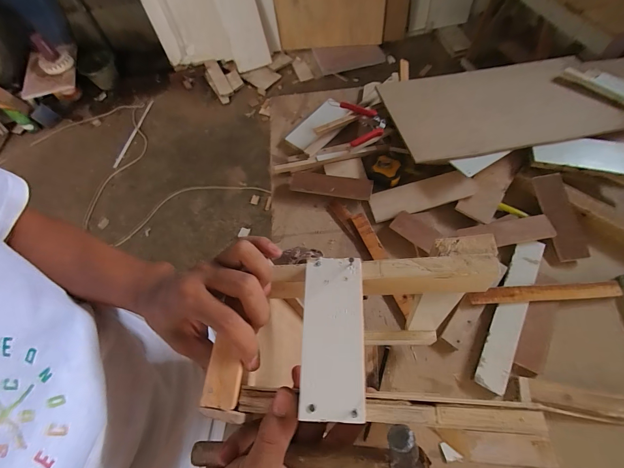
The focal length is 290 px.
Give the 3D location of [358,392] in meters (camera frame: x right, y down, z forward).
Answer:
(0.032, 0.108, 0.196)

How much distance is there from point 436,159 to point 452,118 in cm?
12.1

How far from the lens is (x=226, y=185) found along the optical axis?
5.695ft

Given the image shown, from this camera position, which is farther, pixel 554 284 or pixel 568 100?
pixel 568 100

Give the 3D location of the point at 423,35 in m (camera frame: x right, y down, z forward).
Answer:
(0.765, -1.354, 1.959)

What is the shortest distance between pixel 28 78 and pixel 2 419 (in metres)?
2.676

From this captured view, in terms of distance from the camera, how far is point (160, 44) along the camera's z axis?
2135 millimetres

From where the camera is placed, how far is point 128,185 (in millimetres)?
1712

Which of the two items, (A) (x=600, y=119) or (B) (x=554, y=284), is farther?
(A) (x=600, y=119)

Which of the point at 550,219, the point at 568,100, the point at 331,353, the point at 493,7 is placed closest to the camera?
the point at 331,353

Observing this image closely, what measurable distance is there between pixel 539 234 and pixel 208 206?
58.15 inches

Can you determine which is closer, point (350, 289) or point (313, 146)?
point (350, 289)

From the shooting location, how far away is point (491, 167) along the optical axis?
0.663 m

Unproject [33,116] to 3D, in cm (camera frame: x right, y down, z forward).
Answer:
(-188.9, -79.8, 194.6)

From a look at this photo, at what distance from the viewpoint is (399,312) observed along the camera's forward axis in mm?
591

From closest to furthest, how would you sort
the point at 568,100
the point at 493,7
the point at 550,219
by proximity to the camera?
the point at 550,219, the point at 568,100, the point at 493,7

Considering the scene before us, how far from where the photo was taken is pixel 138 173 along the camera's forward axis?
174.9cm

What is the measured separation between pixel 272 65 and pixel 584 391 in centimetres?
237.8

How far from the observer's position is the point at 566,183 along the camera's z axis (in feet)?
2.111

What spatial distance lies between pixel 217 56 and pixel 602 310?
2451 millimetres

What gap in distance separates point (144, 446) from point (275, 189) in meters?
0.565

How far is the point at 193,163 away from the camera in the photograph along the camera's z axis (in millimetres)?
1775

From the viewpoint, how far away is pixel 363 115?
74.9 cm
